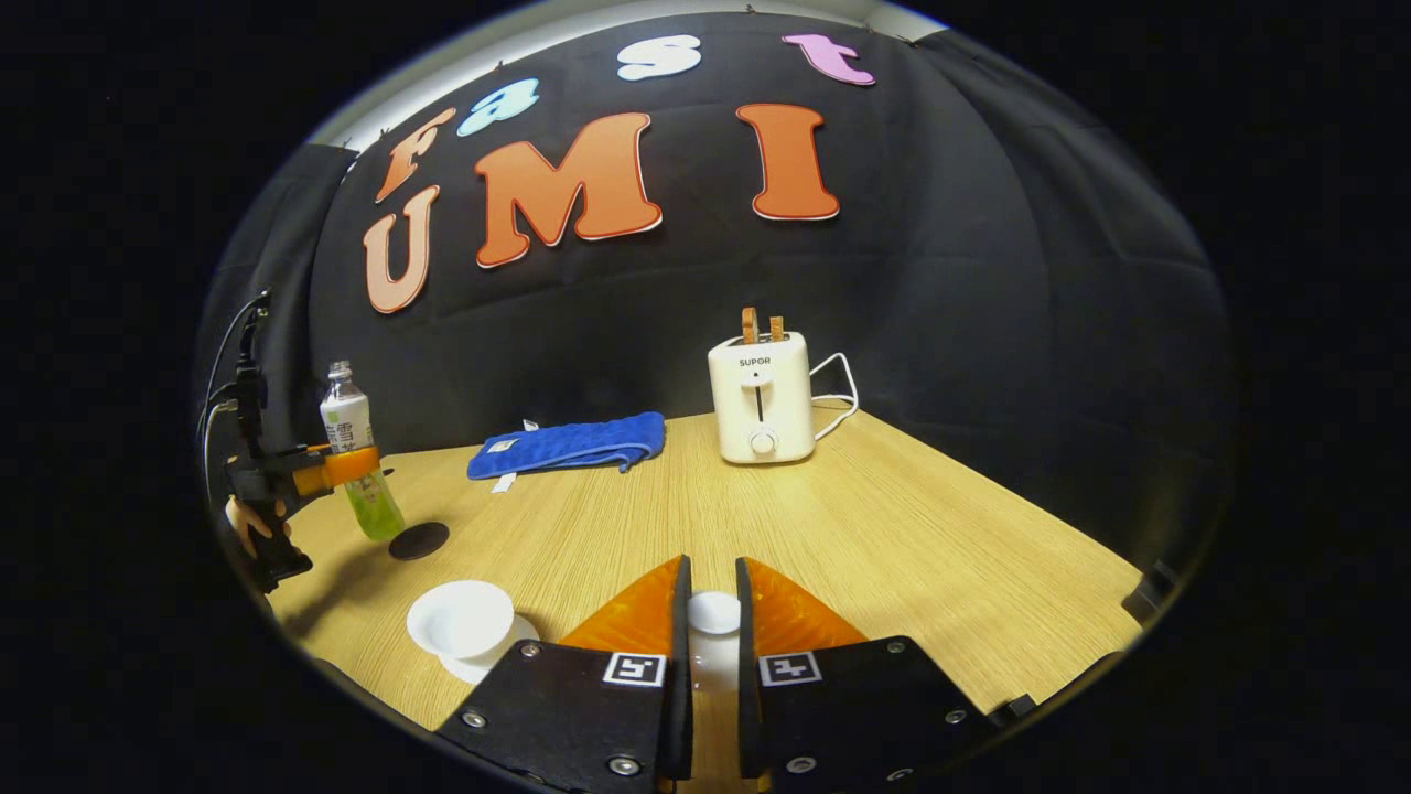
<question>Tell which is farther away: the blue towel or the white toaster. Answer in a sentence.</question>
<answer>From the camera's viewpoint, the farther of the blue towel and the white toaster is the blue towel.</answer>
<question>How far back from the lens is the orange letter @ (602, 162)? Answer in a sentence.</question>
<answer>The orange letter @ (602, 162) has a depth from the camera of 48.9cm.</answer>
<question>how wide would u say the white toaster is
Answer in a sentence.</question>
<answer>The true width of the white toaster is 12.1cm.</answer>
